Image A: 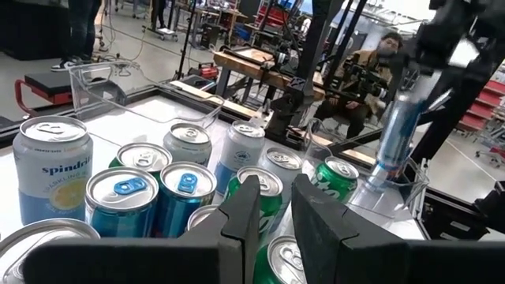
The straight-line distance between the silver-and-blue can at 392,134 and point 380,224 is 18 centimetres.
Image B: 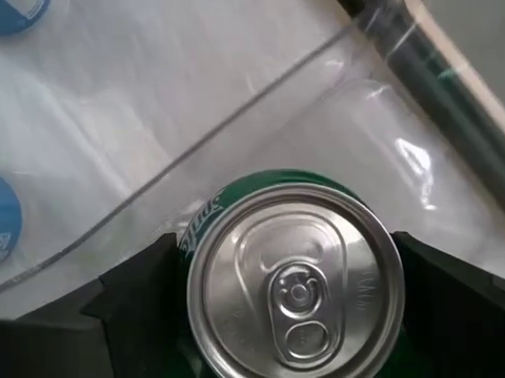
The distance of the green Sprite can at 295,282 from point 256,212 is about 2 centimetres.
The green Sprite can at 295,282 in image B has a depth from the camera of 8 centimetres.
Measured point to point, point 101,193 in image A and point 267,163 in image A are 21 centimetres apart.
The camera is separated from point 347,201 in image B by 8 centimetres.
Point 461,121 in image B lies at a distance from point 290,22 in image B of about 12 centimetres.
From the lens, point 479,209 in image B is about 23 centimetres away.
